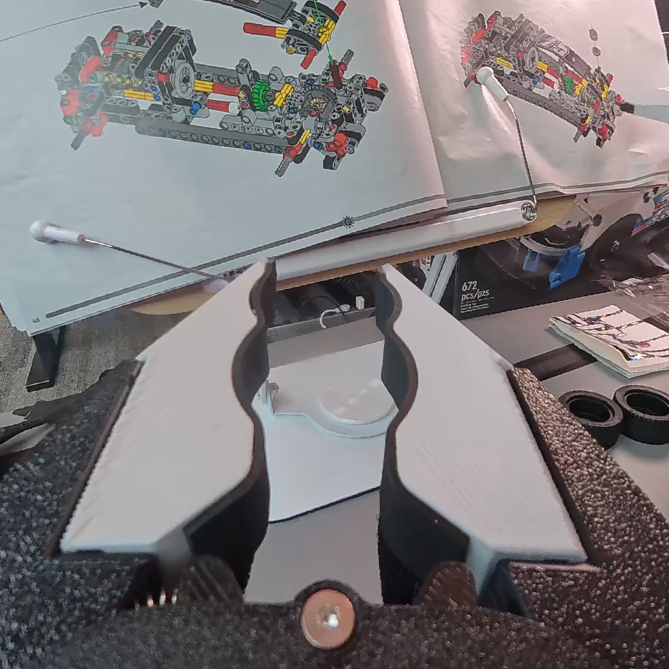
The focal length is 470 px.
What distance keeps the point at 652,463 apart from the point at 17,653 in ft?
1.234

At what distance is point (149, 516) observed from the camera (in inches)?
2.62

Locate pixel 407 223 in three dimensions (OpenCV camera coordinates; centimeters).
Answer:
(4.3, -6.8, 28.2)

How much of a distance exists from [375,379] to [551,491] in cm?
33.6

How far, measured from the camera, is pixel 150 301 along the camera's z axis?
9.37 inches

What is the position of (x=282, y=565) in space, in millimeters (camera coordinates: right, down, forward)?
(-31, 133, 276)

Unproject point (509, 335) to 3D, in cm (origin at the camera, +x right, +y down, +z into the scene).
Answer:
(17.7, 0.0, 48.2)

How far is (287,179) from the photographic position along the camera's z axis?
23.9 cm

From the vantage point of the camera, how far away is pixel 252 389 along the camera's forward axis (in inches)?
4.18

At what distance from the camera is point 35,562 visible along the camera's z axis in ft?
0.201

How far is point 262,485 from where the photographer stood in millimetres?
77

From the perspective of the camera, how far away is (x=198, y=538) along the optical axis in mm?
66

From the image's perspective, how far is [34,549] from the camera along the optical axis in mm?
63

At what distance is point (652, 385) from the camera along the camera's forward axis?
399 millimetres
